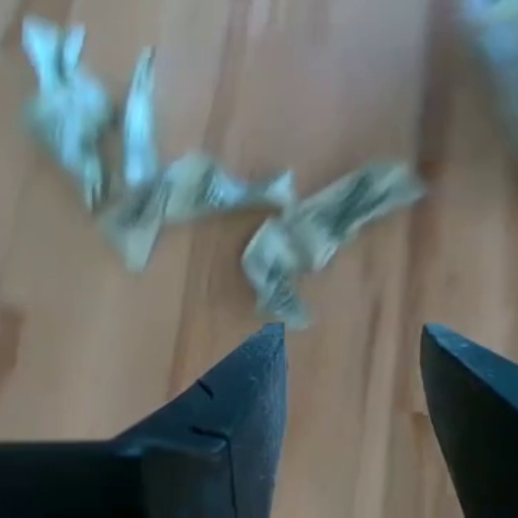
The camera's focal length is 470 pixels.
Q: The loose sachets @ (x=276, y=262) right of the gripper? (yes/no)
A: No
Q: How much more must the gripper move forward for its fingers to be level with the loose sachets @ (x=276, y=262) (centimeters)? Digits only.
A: 9.0
